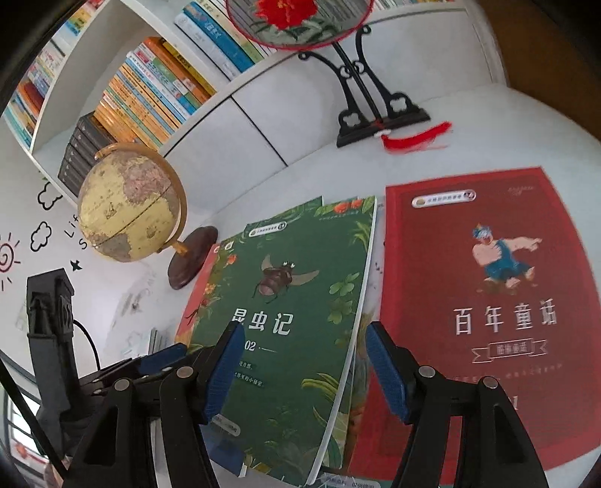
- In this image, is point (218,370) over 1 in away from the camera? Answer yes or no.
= Yes.
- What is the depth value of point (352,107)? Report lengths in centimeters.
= 28.3
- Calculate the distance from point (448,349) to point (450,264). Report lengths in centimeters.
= 5.6
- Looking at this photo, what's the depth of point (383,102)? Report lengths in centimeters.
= 26.8
